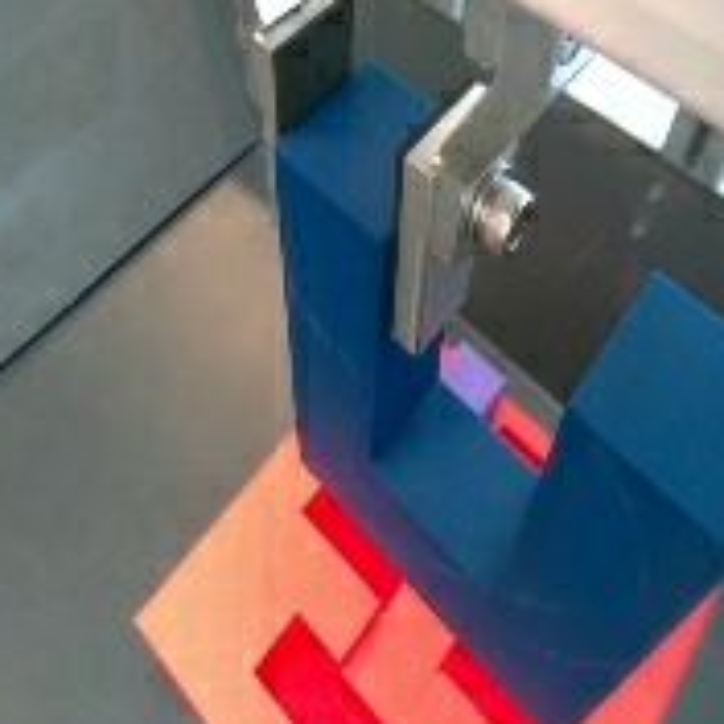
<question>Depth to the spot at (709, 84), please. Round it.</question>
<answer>3 in.</answer>
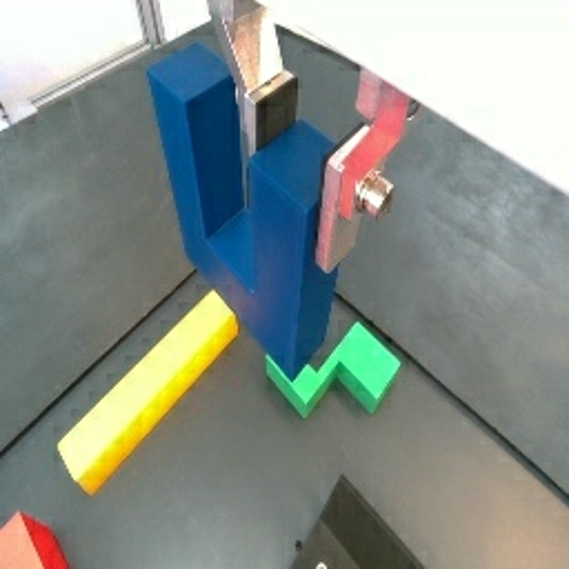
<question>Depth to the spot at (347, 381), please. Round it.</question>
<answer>15 in.</answer>
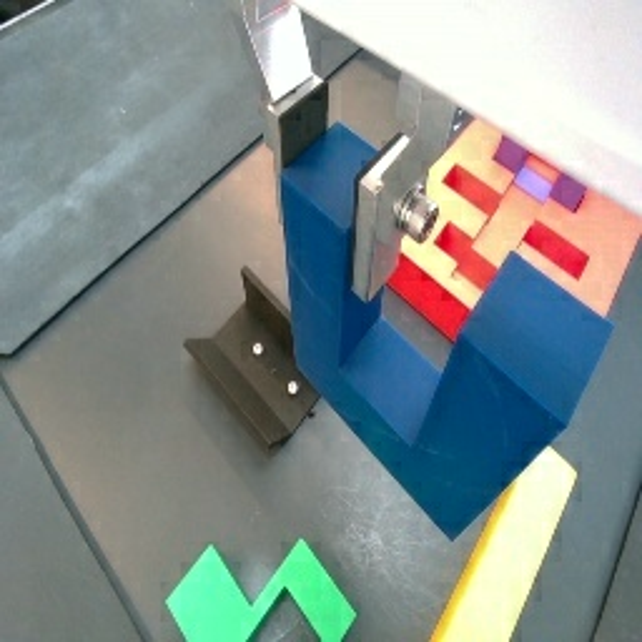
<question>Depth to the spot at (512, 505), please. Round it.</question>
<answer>13 in.</answer>
